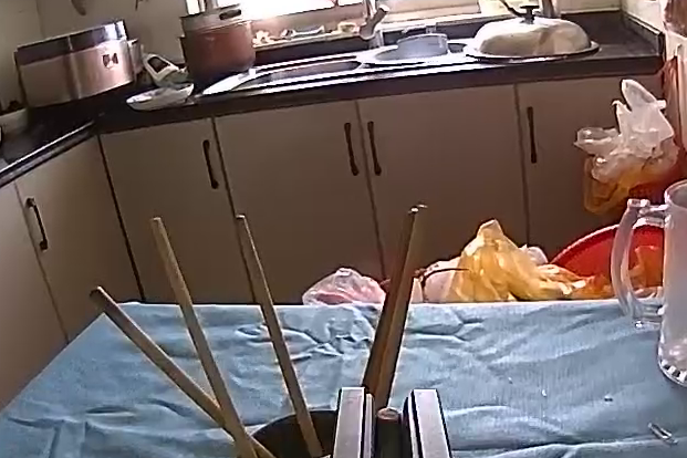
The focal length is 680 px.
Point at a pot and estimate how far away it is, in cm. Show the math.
Position in the image: (212, 39)
Opposite edges: (183, 54), (253, 36)
Size in the image = √((253 − 183)² + (54 − 36)²) = 72 px
Physical size ≈ 21.9 cm
Distance = focal length × physical size ÷ size in the image = 680 × 21.9 ÷ 72 = 206.8 cm
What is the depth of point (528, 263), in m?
1.002
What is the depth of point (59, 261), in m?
1.563
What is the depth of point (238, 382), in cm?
59.9
